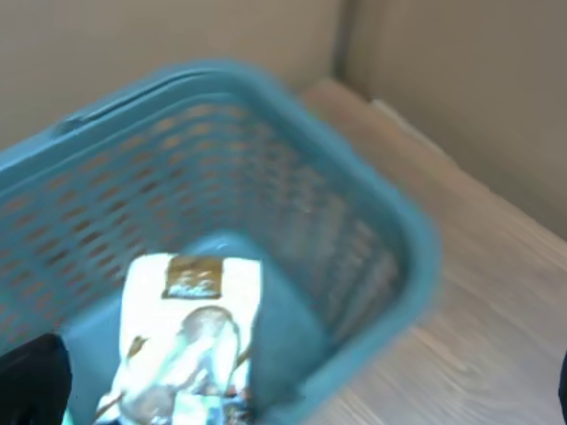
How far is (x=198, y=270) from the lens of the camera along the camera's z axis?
22.11 inches

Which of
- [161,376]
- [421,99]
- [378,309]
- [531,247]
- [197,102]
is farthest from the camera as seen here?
[421,99]

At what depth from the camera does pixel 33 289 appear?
1.548 feet

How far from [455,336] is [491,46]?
0.387 m

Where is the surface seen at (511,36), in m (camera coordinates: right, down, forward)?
(0.295, -0.227, 0.578)

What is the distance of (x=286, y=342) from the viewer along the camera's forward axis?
0.543 meters

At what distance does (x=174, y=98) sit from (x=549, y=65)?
0.459m

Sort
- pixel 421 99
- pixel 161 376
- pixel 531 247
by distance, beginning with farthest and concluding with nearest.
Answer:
1. pixel 421 99
2. pixel 531 247
3. pixel 161 376

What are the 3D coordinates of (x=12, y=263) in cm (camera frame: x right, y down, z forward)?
(-24.4, 4.6, 43.3)

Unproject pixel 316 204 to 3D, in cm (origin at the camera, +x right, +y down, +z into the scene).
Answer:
(3.1, -0.8, 43.2)

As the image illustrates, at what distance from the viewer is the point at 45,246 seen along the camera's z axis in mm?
446

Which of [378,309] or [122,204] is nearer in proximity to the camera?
[378,309]

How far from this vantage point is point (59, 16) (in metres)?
0.452

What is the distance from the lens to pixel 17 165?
378mm

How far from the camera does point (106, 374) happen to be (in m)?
0.522

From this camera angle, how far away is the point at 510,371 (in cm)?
56.1

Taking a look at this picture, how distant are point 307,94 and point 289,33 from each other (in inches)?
4.87

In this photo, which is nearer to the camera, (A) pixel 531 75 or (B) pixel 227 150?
(B) pixel 227 150

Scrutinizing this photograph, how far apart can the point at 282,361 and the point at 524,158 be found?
45.4 cm

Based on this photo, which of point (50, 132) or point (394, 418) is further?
point (394, 418)

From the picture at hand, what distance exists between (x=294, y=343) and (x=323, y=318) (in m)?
0.045

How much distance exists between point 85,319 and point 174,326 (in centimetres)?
11.1

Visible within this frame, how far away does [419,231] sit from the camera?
332mm
